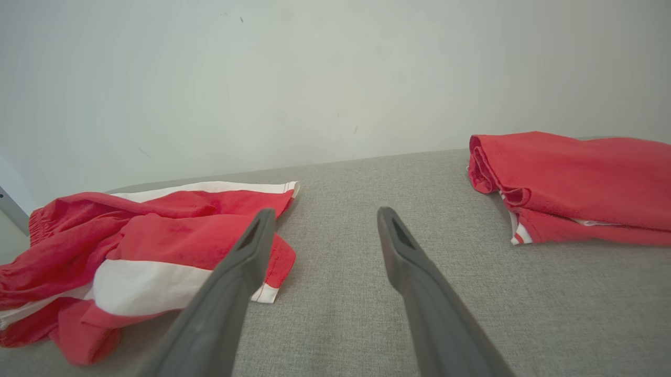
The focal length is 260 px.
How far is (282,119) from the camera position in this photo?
541mm

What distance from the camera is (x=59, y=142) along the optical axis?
681mm

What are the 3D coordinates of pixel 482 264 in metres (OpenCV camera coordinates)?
(0.107, 0.057, 0.188)

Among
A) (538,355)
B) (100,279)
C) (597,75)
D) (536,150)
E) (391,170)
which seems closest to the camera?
(538,355)

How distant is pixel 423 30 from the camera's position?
0.42m

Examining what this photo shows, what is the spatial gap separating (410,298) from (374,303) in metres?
0.11

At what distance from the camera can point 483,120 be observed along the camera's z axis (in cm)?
47.8

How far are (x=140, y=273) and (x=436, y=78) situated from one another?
49.0 centimetres

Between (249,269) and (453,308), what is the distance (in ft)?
0.19

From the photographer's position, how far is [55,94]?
0.61 meters

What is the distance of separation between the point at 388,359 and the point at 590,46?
0.55 meters

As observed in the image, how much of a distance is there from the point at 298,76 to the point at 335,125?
0.12 meters

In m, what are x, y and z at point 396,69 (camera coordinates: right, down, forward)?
(0.109, -0.210, 0.458)

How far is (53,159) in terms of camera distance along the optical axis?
0.72 m

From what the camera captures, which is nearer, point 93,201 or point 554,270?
point 554,270

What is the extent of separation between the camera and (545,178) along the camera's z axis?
21.1 cm

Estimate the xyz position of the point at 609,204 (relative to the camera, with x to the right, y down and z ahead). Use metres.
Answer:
(0.198, 0.012, 0.179)

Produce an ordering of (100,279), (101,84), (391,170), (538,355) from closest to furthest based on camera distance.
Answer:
(538,355) → (100,279) → (391,170) → (101,84)

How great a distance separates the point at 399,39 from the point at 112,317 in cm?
49.9

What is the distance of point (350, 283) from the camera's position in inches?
7.63

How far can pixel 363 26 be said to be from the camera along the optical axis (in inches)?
17.03

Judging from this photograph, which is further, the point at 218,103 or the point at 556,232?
the point at 218,103

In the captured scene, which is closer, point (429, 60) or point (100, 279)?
point (100, 279)
